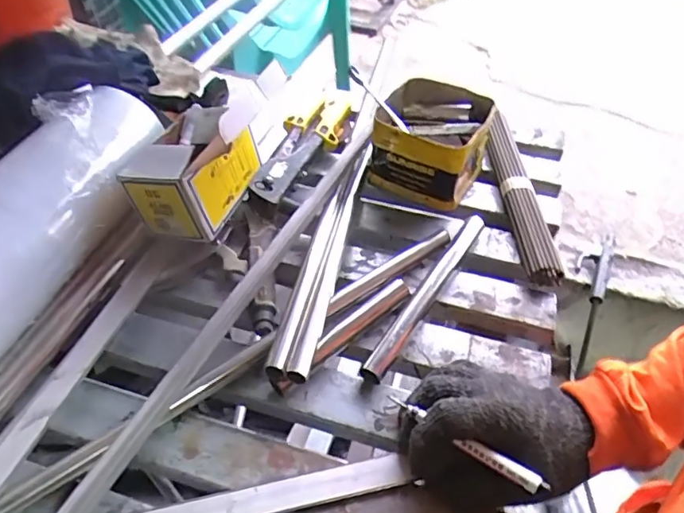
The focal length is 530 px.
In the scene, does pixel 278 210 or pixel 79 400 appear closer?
pixel 79 400

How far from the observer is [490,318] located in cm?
53.1

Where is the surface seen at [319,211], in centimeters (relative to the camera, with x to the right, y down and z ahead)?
(-2.5, -4.8, 57.9)

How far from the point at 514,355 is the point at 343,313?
164 millimetres

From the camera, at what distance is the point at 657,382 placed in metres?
0.39

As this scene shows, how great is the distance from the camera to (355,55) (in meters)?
2.19

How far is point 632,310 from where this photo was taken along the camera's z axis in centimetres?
120.2

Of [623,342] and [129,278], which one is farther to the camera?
[623,342]

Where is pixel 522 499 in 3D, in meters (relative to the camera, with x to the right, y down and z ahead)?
(0.130, 0.174, 0.383)

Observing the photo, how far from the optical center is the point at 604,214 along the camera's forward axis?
1.59 metres

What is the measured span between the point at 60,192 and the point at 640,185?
164.9cm

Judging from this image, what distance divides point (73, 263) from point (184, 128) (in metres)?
0.18

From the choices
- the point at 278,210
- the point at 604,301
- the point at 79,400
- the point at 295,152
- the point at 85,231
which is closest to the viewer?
the point at 79,400

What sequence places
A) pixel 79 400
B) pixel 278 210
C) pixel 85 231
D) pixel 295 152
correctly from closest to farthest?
pixel 79 400 → pixel 85 231 → pixel 278 210 → pixel 295 152

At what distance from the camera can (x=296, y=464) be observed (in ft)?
1.38

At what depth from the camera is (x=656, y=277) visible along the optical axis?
122.2cm

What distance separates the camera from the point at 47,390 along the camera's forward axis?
0.43 meters

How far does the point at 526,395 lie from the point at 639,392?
0.08 metres

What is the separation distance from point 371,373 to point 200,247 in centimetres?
21.8

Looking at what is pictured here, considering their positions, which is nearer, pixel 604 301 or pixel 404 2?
pixel 604 301

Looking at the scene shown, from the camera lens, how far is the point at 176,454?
423 mm

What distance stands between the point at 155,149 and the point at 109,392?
22.6 cm

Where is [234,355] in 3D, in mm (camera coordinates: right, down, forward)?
(-95, 88, 471)
